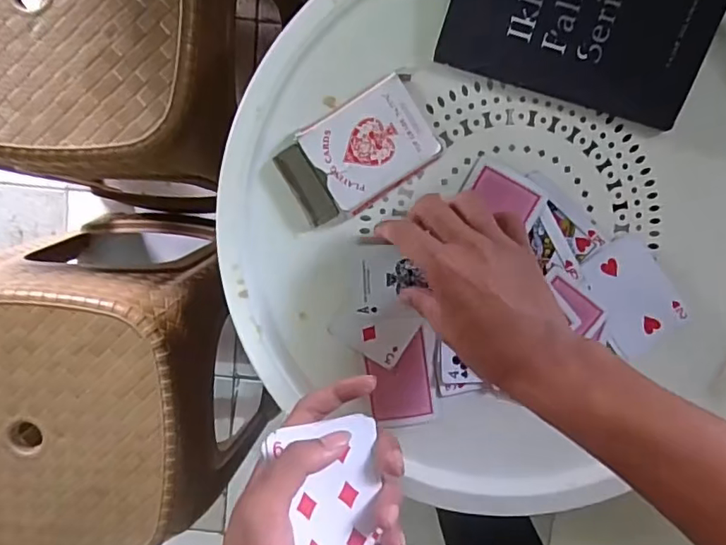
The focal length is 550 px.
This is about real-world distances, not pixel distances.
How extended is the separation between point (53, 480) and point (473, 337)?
1.380 ft

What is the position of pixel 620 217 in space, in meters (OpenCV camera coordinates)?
(0.203, -0.044, 0.434)

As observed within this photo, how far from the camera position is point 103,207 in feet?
3.145

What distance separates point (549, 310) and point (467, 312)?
5.6 centimetres

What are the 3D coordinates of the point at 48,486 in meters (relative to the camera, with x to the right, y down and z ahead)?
(-0.292, 0.199, 0.509)

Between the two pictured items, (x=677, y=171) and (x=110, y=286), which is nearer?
(x=677, y=171)

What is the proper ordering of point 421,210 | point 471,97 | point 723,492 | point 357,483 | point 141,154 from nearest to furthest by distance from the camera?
point 723,492 → point 357,483 → point 421,210 → point 471,97 → point 141,154

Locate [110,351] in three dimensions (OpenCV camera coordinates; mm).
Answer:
(-227, 71, 492)

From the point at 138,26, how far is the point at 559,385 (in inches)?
16.85

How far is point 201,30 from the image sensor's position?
47.7 centimetres

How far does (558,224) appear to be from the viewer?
0.430 meters

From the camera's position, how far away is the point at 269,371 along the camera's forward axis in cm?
43.4

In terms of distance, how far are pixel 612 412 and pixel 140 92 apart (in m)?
0.429

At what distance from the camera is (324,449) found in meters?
0.301

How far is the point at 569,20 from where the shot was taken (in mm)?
398

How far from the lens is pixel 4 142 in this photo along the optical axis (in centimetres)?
47.1

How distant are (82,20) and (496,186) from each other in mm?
369

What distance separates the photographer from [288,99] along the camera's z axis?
1.362 feet

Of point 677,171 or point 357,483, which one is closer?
point 357,483

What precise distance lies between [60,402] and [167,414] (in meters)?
0.098

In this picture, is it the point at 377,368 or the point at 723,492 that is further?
the point at 377,368

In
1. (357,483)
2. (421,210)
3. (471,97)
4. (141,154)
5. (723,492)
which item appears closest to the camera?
(723,492)

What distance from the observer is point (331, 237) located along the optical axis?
1.437 ft
